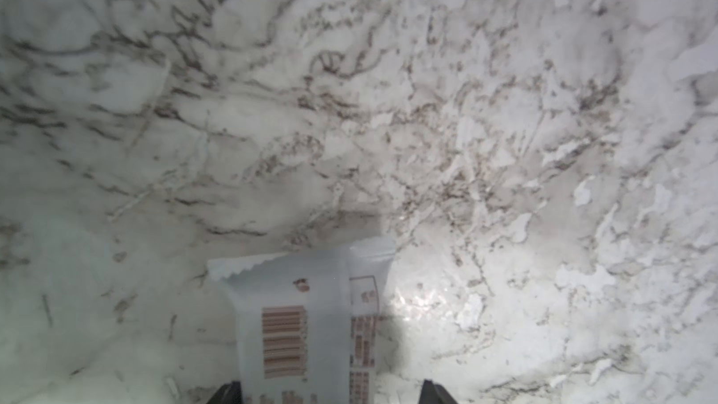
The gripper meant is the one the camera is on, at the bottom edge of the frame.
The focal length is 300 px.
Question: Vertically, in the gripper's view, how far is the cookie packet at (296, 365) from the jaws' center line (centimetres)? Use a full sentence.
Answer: The vertical component of the cookie packet at (296, 365)'s offset from the gripper axis, in the wrist image, is 2.1 centimeters up.

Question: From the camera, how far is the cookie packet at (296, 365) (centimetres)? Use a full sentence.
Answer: The distance from the camera to the cookie packet at (296, 365) is 8.1 centimeters.

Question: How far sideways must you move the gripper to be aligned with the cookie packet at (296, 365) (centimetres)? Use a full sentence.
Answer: Measured sideways from the fingers, the position of the cookie packet at (296, 365) is 0.8 centimeters to the left.

